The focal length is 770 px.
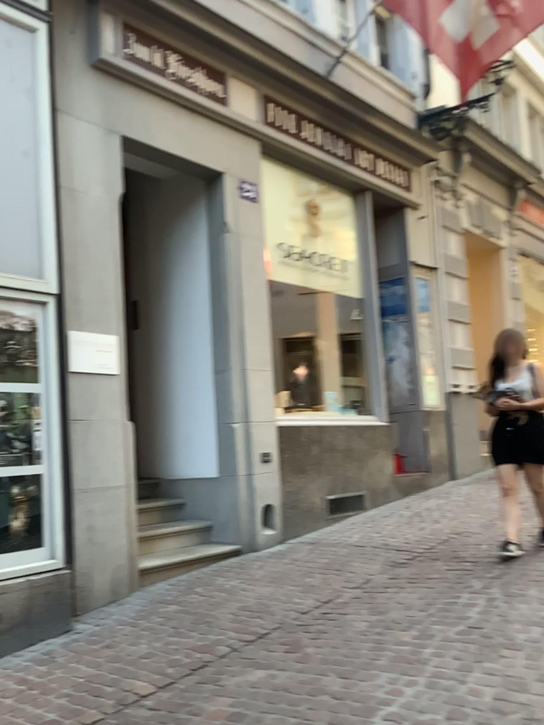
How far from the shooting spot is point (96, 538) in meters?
4.85

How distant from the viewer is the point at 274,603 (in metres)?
4.48

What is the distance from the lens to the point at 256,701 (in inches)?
121

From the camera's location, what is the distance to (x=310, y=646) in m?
3.65

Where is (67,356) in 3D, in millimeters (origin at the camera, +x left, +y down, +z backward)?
(1287, -36, -4832)

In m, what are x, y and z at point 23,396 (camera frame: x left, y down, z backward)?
(1.43, 0.20, -4.44)

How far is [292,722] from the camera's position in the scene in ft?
9.26

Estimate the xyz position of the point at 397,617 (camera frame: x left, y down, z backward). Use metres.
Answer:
(-0.64, 1.31, -3.92)

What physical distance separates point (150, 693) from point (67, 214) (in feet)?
9.64

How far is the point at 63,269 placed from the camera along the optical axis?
4.84 metres

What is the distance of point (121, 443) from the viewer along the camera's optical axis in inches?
196

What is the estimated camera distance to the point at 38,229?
462 centimetres

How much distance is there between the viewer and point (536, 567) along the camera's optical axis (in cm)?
449
